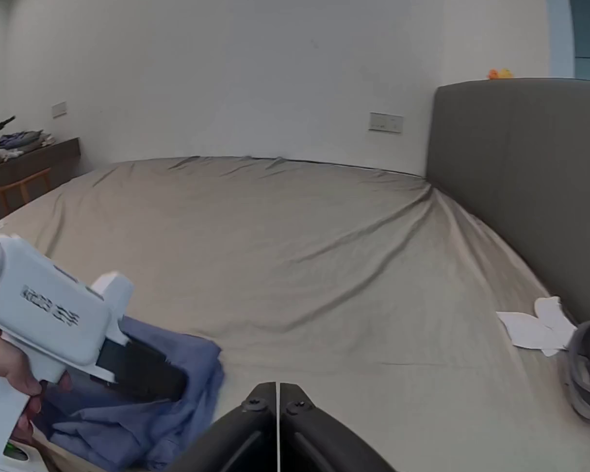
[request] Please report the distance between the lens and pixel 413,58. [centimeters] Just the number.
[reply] 118
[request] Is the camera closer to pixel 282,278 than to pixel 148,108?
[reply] yes
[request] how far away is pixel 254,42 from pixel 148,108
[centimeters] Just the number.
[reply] 73
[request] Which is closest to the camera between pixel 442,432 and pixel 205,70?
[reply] pixel 442,432
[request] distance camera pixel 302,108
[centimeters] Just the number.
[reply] 137
